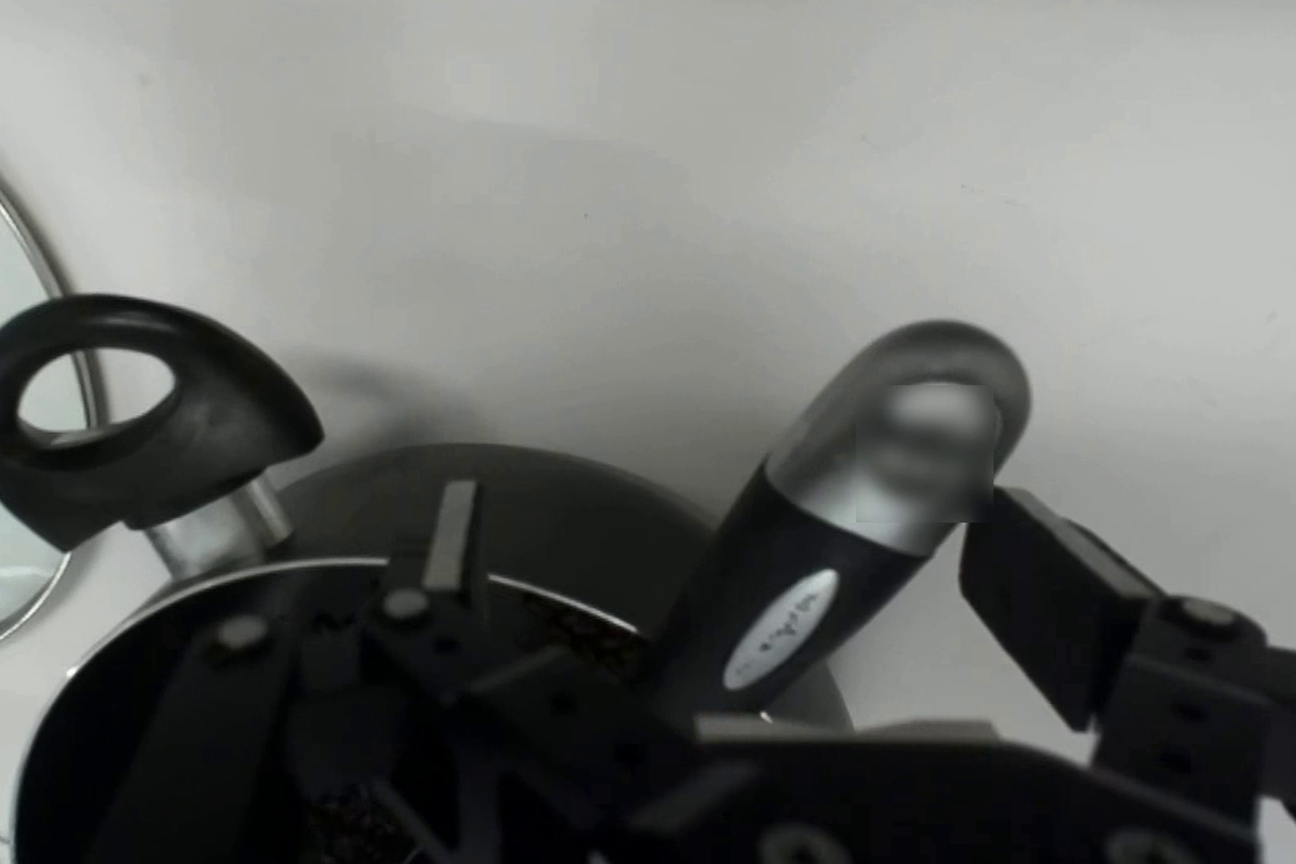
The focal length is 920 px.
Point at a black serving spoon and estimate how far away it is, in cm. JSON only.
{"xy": [840, 538], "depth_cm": 15.0}
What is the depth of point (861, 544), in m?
0.149
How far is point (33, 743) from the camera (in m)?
0.248
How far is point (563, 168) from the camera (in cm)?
28.5
